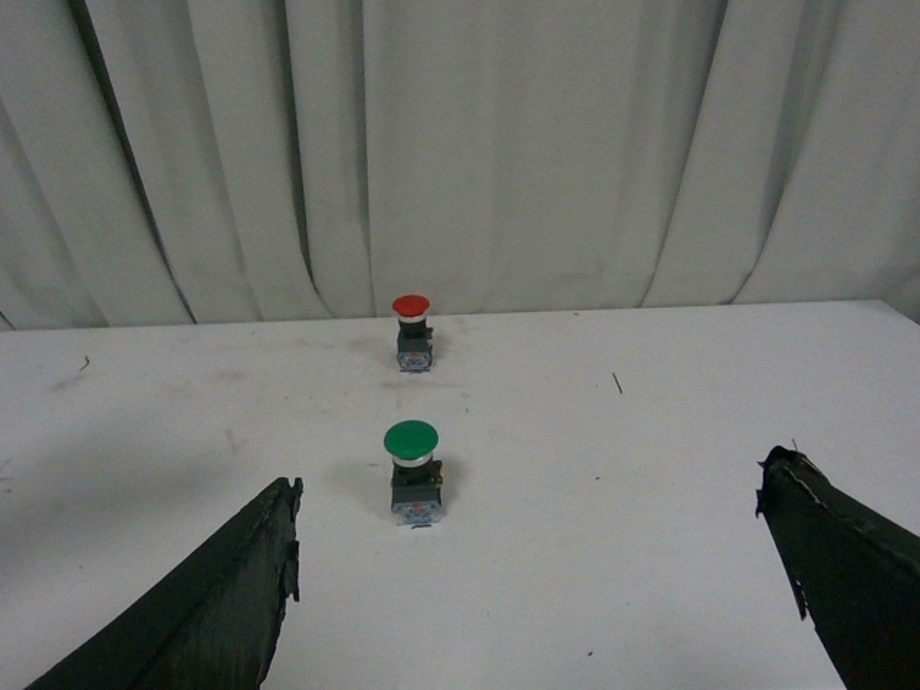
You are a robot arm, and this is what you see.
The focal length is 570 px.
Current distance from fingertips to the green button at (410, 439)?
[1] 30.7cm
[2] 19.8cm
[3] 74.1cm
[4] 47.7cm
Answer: 1
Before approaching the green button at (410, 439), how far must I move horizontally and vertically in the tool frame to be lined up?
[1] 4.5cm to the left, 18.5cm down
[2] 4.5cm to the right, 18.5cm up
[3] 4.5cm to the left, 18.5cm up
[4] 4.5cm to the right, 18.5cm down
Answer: 1
